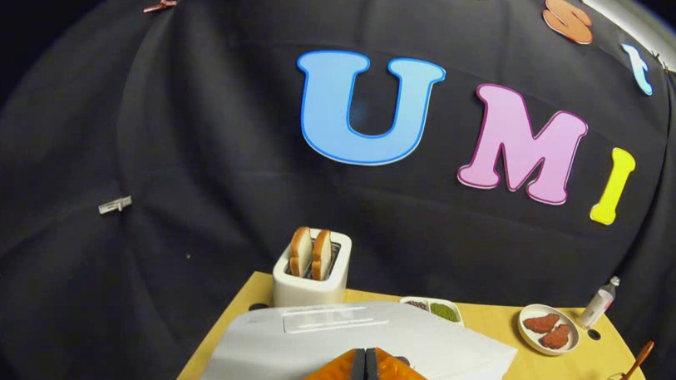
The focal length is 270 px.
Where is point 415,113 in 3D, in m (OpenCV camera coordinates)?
(0.160, -0.193, 0.539)

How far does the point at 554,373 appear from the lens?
0.957ft

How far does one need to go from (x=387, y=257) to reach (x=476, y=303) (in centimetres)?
35.3

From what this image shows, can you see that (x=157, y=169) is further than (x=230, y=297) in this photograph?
No

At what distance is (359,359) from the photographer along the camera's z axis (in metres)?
0.111

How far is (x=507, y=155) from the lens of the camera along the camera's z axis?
0.541m

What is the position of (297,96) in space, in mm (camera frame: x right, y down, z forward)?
(-90, -233, 546)

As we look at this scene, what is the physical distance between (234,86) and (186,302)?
737 mm

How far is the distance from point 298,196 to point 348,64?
0.356 m

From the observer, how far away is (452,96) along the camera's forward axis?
20.50 inches

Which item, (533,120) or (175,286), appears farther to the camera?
(175,286)

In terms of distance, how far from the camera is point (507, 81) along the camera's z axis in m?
0.493

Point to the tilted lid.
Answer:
(343, 337)

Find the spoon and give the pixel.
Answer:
(641, 357)

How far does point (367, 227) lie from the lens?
618mm

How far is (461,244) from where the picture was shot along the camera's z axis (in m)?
0.612

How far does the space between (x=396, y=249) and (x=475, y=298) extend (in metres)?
0.328

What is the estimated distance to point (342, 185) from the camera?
0.595 m

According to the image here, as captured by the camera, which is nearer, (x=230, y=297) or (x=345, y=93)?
(x=345, y=93)
